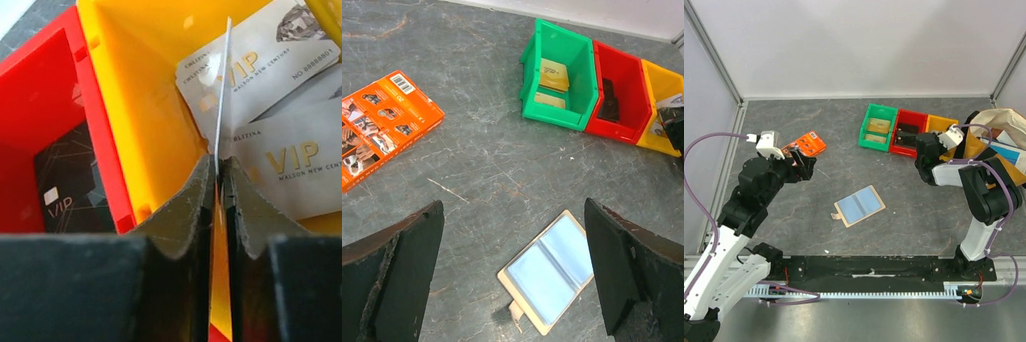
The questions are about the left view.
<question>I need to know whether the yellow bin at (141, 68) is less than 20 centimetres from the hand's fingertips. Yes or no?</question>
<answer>Yes</answer>
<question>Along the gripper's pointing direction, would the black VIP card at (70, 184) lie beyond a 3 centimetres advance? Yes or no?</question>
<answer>Yes</answer>
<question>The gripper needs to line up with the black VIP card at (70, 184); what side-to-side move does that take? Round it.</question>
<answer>Left by 4 inches</answer>
